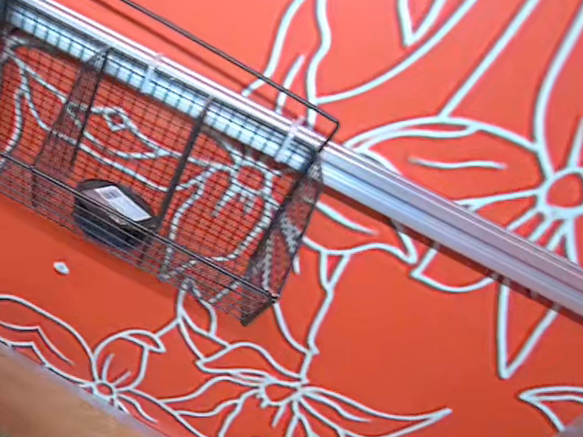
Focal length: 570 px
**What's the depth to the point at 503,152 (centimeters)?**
65.6 cm

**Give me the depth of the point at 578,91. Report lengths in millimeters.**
637 mm

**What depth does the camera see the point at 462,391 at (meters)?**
0.740 m

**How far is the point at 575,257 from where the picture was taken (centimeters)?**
69.0 cm

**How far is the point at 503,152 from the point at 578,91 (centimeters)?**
6.7 cm

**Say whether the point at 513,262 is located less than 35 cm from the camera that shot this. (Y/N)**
N

